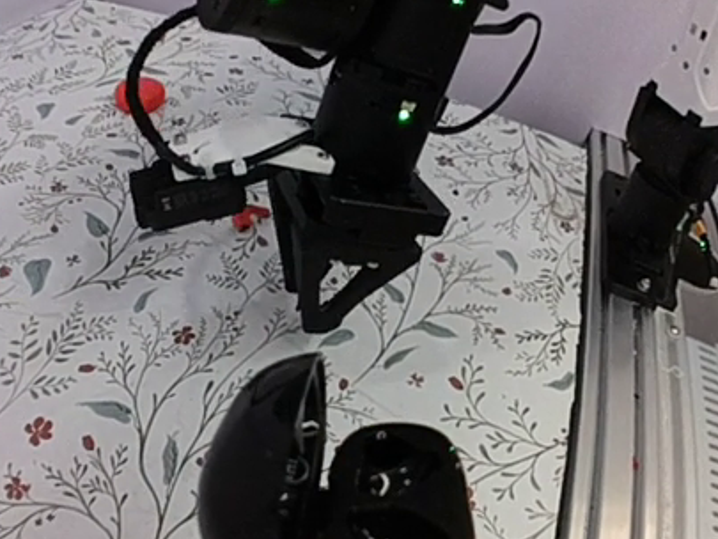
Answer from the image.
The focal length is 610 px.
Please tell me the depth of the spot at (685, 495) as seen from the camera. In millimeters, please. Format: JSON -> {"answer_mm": 321}
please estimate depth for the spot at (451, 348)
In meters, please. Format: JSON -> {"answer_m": 0.384}
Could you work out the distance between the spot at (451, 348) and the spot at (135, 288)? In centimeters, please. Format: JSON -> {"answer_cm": 20.7}
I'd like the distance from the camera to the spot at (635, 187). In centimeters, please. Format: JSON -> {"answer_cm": 48.8}
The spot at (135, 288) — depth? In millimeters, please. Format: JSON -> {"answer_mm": 370}
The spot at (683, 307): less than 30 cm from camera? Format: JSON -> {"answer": false}
